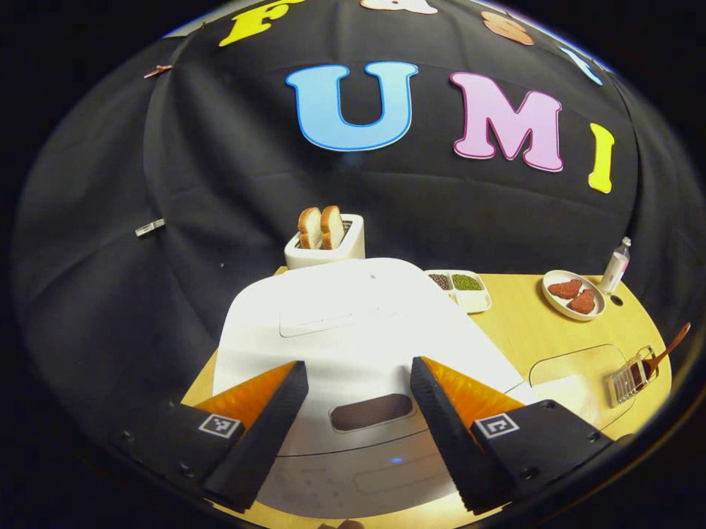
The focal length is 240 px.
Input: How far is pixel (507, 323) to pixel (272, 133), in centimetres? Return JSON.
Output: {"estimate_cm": 75.5}
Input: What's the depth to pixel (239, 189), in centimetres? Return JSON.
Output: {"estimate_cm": 57.0}
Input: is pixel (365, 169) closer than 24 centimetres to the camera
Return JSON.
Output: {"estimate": false}
